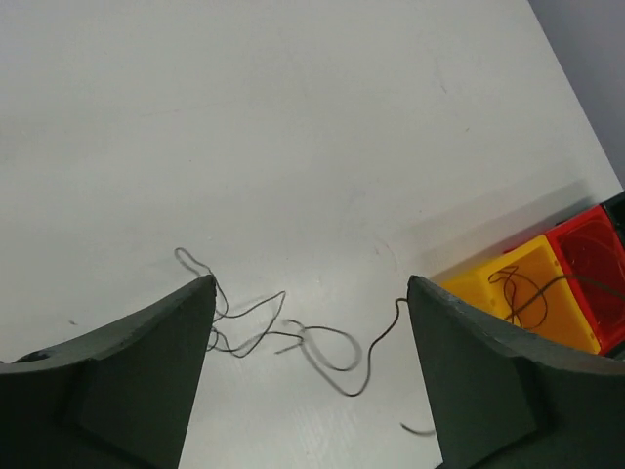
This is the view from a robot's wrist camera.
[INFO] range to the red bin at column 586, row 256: 51.0 centimeters
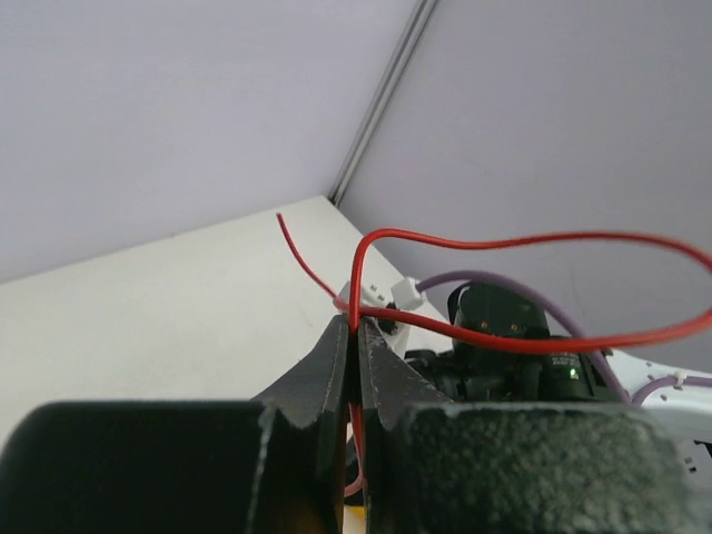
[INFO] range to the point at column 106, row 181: 62.9 centimeters
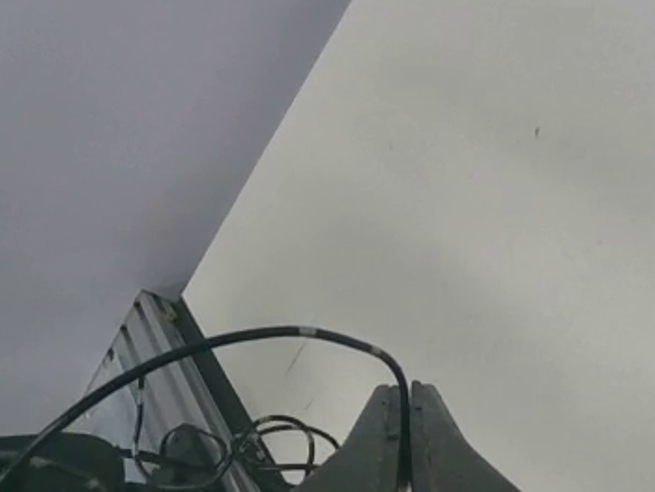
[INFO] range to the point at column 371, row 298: 47.4 centimeters
